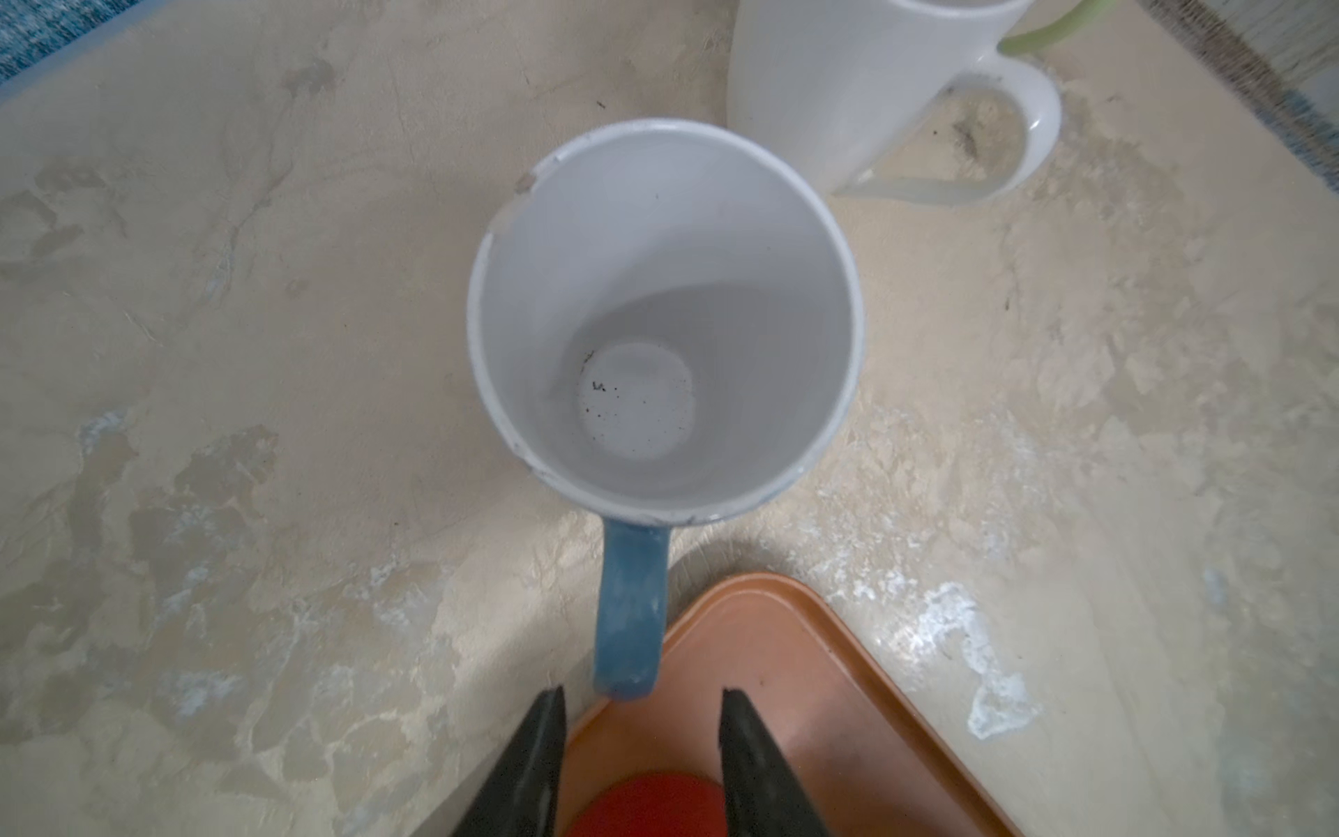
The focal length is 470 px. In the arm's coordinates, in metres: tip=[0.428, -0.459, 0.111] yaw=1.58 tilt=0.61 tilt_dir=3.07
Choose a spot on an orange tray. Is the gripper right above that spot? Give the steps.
Orange tray: at (760, 637)
Where the gripper would land: (637, 669)
Gap right in the image ≈ 0.053 m
Gap up in the image ≈ -0.021 m (measured in the arm's xy plane; from this camera angle, the point appears above the landing spot)
Image right, in the arm's axes = (cos(yaw), sin(yaw)) = (cos(1.58), sin(1.58)) = (-0.009, 1.000)
Image up, in the arm's axes = (-sin(yaw), cos(yaw)) = (-1.000, -0.009)
Move = gap right × image right + gap up × image up = 0.053 × (-0.009, 1.000) + (-0.021) × (-1.000, -0.009) = (0.021, 0.053) m
New position = tip + move = (0.428, -0.459) + (0.021, 0.053) = (0.449, -0.406) m
Length of the move = √(0.021² + 0.053²) = 0.057 m
Lined up (within 0.02 m)? 0.057 ≥ 0.02, so no
